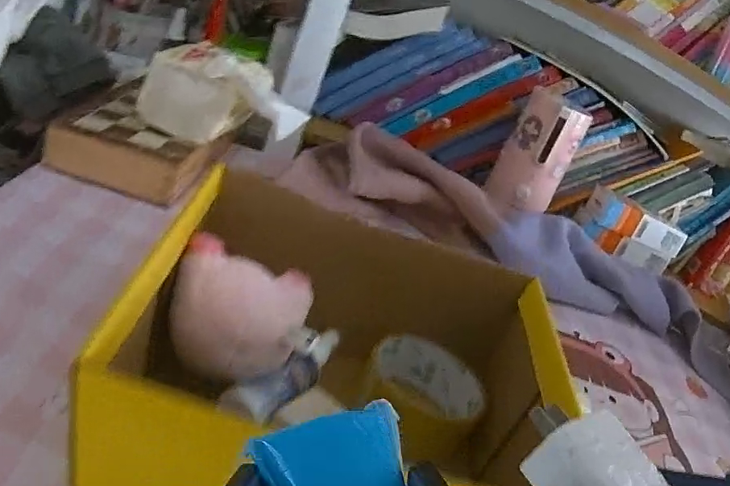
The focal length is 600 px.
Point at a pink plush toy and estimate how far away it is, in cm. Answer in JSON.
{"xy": [238, 319], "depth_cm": 32.8}
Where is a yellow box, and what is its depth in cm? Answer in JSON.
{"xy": [148, 431], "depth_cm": 22.7}
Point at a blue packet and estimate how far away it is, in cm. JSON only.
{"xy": [332, 471], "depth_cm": 13.7}
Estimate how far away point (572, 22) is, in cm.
68.1
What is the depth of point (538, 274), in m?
0.648
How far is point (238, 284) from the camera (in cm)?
33.3
